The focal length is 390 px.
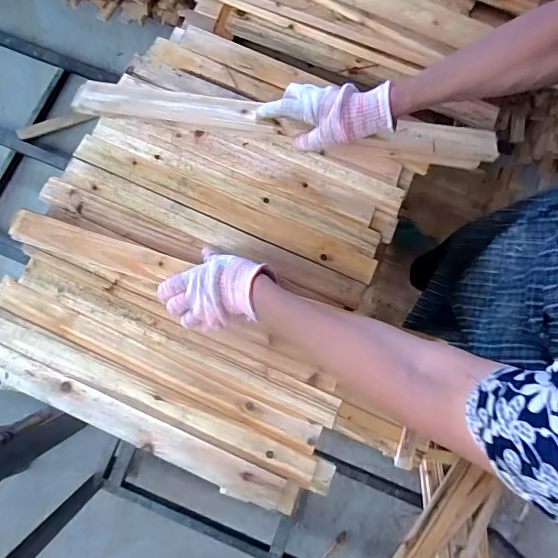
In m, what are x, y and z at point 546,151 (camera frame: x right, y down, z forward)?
(1.027, -0.494, 1.526)

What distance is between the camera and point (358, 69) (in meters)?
0.66

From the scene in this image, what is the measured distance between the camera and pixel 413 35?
61.5 cm

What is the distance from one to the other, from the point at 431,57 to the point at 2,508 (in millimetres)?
2156

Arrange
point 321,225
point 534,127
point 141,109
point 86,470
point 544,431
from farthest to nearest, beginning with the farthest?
point 86,470 → point 534,127 → point 321,225 → point 141,109 → point 544,431

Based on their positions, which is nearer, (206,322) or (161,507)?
(206,322)

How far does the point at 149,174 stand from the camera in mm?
593

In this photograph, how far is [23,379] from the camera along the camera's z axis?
53.9cm

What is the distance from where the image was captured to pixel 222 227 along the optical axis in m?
0.59

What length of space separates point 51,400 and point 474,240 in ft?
2.54

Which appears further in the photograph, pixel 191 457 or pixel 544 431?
pixel 191 457

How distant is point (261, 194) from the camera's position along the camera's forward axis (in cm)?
60.2

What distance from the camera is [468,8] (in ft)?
1.96

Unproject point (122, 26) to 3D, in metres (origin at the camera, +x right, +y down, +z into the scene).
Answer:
(-0.765, -1.237, 1.776)

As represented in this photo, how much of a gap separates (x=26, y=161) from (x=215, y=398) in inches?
69.80

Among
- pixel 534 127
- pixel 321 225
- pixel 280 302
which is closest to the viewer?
pixel 280 302

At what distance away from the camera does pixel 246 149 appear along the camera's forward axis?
612 mm

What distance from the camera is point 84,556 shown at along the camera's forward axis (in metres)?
1.71

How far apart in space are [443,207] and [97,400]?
1.27 metres

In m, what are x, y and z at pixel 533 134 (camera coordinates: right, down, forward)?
(0.949, -0.546, 1.474)

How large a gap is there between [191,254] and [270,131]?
8.42 inches

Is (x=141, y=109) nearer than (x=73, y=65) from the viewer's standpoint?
Yes

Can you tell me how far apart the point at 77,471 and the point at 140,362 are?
1.52m
